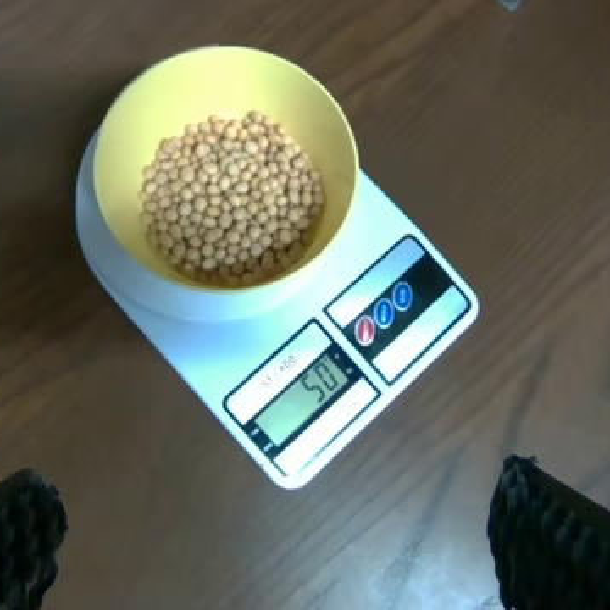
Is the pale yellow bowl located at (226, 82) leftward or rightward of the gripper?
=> Left
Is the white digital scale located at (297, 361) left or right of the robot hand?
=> Right
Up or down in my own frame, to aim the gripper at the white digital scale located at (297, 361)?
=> Down
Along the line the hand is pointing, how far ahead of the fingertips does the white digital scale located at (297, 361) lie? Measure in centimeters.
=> About 18.0 cm
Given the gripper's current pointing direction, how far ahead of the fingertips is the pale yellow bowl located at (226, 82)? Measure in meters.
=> About 0.225 m
